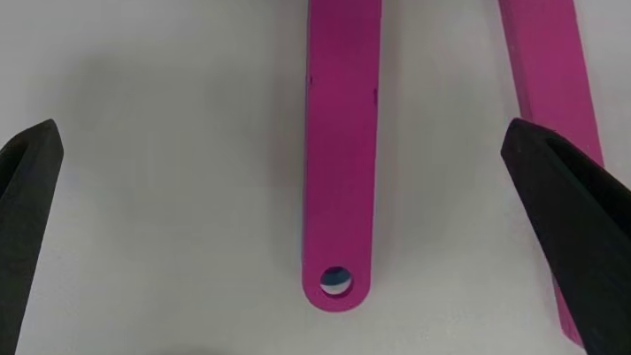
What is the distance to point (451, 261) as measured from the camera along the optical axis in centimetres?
18.4

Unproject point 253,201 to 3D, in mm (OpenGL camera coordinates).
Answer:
(-19, -7, -174)

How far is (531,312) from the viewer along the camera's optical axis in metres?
0.189

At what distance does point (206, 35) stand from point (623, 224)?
0.118m

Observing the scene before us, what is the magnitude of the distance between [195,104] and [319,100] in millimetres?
38

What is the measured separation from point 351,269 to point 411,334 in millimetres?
34

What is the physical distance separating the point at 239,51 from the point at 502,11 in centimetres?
7.9

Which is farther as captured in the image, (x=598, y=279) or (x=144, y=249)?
(x=144, y=249)

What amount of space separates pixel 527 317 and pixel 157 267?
0.383 feet

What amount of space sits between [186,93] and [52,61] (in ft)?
0.136

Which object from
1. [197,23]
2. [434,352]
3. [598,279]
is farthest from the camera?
[434,352]

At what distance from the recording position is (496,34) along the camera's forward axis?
178 mm

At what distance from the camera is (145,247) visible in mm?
171

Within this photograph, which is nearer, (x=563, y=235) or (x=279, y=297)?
(x=563, y=235)

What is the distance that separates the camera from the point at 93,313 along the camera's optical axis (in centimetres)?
17.2

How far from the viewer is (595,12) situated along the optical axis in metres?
0.181

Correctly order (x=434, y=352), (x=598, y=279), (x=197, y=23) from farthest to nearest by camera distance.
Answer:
1. (x=434, y=352)
2. (x=197, y=23)
3. (x=598, y=279)

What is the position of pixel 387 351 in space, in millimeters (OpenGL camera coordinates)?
(22, -54, -185)

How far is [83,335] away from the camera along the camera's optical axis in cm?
17.2

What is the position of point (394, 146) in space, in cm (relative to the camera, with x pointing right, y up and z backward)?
(2.3, 1.0, -17.8)

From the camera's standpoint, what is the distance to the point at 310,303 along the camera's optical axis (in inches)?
7.07

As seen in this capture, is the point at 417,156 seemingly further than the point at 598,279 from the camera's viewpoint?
Yes

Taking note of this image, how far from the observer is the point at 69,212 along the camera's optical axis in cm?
16.7
